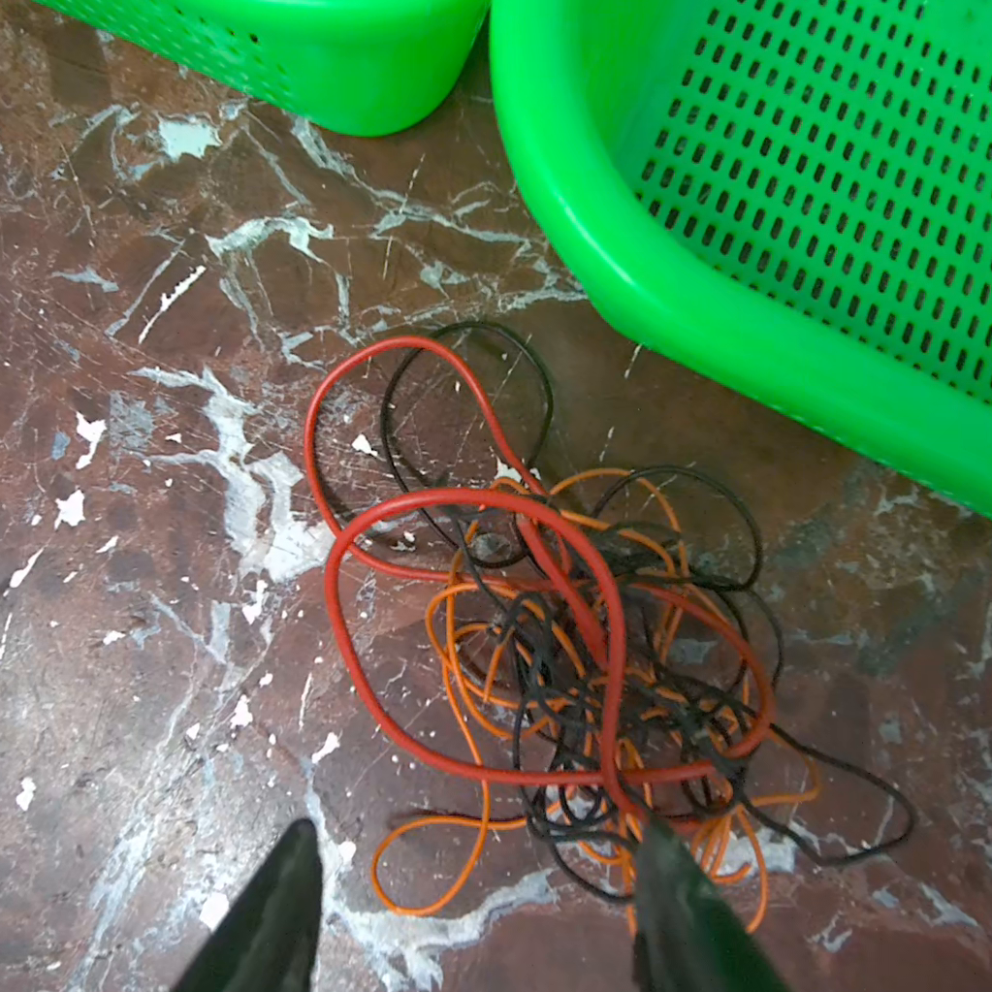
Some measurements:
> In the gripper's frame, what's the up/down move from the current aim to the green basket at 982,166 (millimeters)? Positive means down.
-75
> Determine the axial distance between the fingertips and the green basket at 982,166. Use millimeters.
183
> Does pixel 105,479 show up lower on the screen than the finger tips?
no
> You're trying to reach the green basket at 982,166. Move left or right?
right
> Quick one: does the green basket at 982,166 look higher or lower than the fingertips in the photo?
higher
